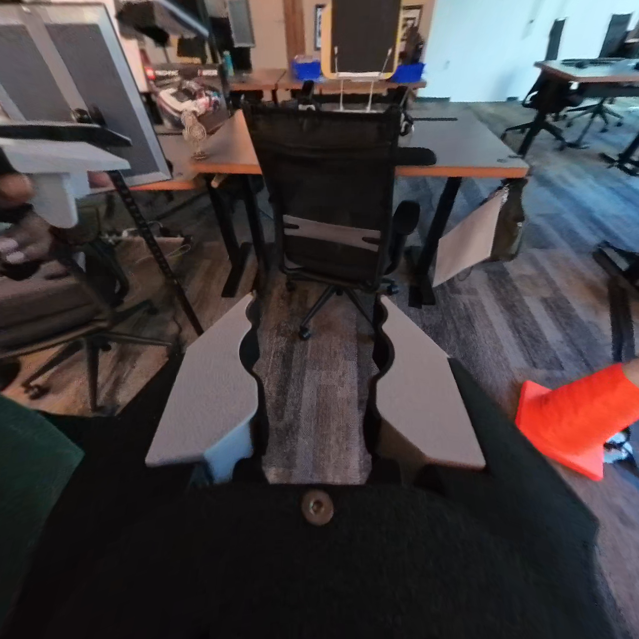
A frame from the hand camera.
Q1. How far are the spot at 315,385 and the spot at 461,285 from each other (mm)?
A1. 1141mm

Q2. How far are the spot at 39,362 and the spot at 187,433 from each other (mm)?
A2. 1929mm

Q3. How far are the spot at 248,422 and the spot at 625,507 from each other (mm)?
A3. 1541mm

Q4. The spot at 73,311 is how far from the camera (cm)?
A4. 94.5cm

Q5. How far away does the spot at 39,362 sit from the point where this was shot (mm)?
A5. 1375mm

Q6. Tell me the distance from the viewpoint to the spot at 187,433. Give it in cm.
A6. 6.6cm

